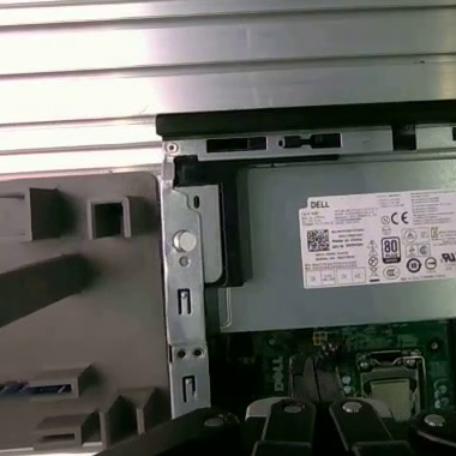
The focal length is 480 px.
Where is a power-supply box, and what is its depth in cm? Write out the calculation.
Position in the image: (369, 244)
Endpoints: (343, 156), (353, 323)
Size in the image = sqrt((353 - 343)^2 + (323 - 156)^2) = 167 px
Real size: about 7.8 cm
Depth = focal length * real size / size in the image = 480 * 7.8 / 167 = 22.4 cm
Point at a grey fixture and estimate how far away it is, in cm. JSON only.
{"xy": [59, 279], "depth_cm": 33.4}
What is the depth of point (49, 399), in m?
0.342
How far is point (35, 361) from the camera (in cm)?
36.6
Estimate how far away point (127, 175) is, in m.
0.373
